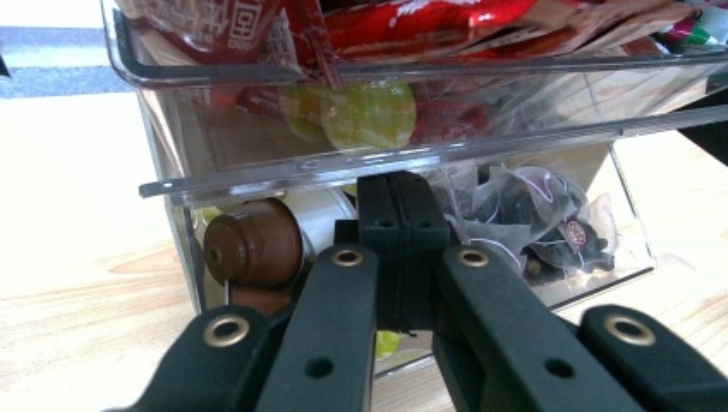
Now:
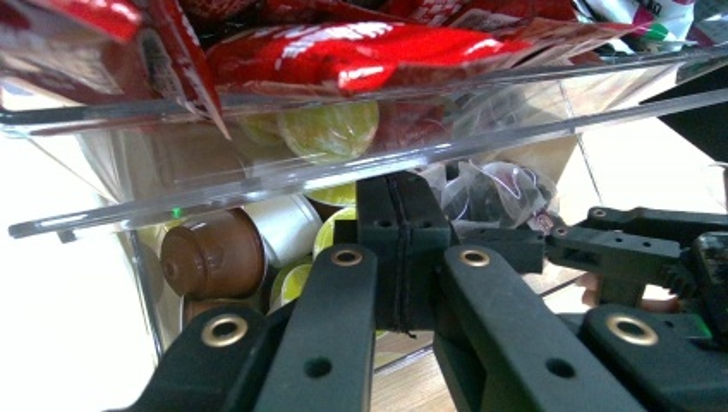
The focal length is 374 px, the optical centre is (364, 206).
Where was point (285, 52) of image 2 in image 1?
[400, 11]
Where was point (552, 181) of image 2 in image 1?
[581, 189]
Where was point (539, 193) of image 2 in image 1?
[570, 199]
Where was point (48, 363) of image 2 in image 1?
[88, 347]
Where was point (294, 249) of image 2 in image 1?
[330, 243]
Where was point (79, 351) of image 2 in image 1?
[116, 337]
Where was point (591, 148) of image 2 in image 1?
[615, 163]
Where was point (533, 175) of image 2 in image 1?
[563, 182]
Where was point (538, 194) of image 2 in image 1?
[569, 200]
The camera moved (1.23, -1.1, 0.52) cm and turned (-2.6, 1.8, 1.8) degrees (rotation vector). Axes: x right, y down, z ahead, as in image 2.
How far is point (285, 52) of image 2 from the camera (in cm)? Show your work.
Same point in image 1: (400, 11)
Lens distortion: small
With the camera's turn undone = (400, 11) rotated by (2.6, -1.8, -1.8) degrees = (382, -12)
Shift in x = 382 - 285 = 97 px
Pixels from centre = 382 - 364 = 18 px
Depth = (focal length * move right - pixels from centre * move ahead) / shift = (374 * 1.23 - 18 * 0.52) / 97 = (460.02 - 9.36) / 97 = 450.66 / 97 = 4.6 cm
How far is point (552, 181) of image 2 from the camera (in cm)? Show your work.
Same point in image 1: (581, 189)
Lens distortion: small
With the camera's turn undone = (581, 189) rotated by (2.6, -1.8, -1.8) degrees = (565, 166)
Shift in y = 166 - 181 = -15 px
Pixels from centre = 166 - 206 = -40 px
Depth = (focal length * move down - pixels from centre * move ahead) / shift = (374 * (-1.1) - (-40) * 0.52) / (-15) = (-411.4 - (-20.8)) / (-15) = -390.6 / (-15) = 26.0 cm
